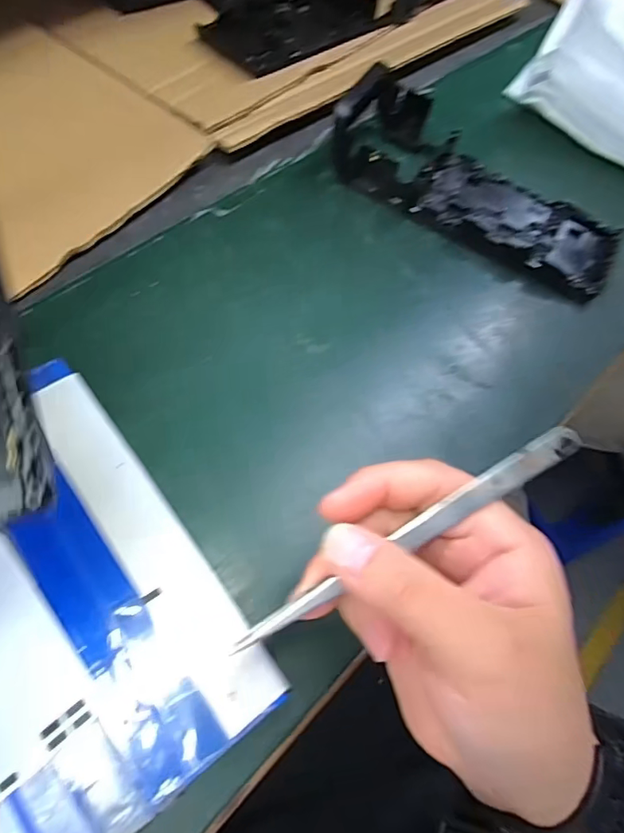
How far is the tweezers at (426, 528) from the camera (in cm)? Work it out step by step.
Edge pixels: (234, 653), (574, 432)
Actual size across the line of sight ≈ 13.5 cm
Apparent size = √((574 - 234)² + (653 - 432)²) = 406 px
Focal length ≈ 510 px
Distance = focal length × actual size / apparent size = 510 × 13.5 / 406 = 17.0 cm
